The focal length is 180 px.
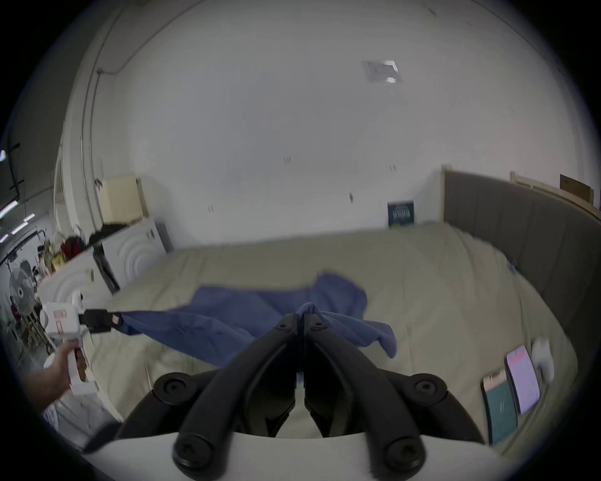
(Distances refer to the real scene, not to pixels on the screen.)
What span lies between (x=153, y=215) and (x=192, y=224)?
558mm

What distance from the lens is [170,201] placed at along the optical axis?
124.5 centimetres

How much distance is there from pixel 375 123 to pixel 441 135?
448 mm

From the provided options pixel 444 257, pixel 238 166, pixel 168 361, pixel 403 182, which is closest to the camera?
pixel 168 361

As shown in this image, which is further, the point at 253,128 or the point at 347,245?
the point at 253,128

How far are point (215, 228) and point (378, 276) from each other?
3.846 feet

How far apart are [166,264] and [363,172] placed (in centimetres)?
139.6

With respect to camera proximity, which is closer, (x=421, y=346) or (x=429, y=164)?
(x=421, y=346)

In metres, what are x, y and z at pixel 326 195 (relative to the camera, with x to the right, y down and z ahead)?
(0.151, -0.268, 1.032)

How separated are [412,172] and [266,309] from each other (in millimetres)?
1056

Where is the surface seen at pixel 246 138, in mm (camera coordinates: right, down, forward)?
(-338, -640, 968)

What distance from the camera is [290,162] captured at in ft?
3.240

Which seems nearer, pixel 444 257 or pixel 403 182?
pixel 444 257

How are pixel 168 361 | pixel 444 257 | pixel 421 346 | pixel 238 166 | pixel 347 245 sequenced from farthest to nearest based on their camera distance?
pixel 238 166 > pixel 347 245 > pixel 444 257 > pixel 168 361 > pixel 421 346

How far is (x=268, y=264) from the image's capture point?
77.0cm

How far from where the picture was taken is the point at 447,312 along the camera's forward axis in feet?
1.059

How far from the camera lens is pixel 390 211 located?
39.18 inches

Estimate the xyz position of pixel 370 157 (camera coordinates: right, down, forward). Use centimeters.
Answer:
(40.2, -47.7, 89.9)

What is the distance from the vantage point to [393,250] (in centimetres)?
67.0

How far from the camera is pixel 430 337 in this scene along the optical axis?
0.939 feet

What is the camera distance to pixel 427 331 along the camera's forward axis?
304 mm

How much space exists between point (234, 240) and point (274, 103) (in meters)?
0.970

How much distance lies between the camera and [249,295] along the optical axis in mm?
556
